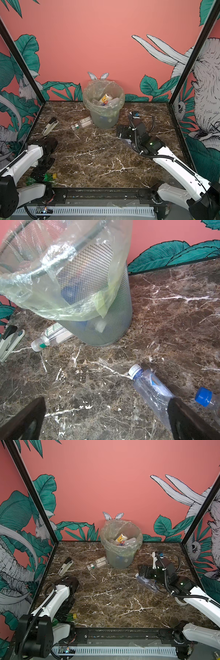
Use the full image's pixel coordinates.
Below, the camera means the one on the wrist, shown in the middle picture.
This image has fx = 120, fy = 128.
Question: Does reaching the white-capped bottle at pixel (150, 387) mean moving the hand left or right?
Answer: right

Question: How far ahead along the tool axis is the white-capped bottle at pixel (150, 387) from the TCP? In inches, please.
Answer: 4.8 in

